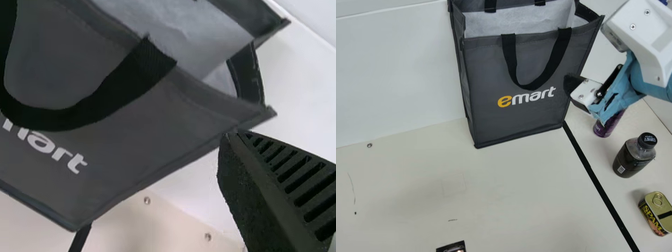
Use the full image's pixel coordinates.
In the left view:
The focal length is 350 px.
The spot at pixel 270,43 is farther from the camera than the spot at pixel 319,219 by 306 mm.
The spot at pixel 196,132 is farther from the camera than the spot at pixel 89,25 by 59 mm.
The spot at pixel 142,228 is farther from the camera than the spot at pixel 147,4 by 266 mm.
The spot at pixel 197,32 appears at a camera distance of 350 mm.
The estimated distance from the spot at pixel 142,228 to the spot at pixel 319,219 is 558 mm.
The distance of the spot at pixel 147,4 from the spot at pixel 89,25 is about 134 mm.
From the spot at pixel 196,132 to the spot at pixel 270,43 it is 162 mm.
